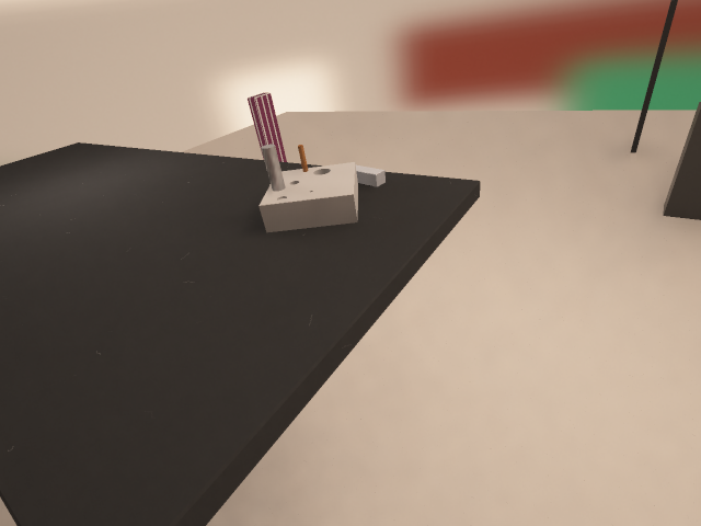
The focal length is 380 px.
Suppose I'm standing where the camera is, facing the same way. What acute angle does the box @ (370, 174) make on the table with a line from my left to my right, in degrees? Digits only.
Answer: 43
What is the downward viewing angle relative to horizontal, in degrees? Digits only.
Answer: 33
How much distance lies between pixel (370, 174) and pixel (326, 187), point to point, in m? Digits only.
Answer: 0.113
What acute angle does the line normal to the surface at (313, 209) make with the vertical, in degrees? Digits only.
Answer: 90
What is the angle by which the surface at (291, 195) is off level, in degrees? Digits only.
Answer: 1
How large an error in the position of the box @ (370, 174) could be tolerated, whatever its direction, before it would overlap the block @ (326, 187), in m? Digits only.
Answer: 0.010
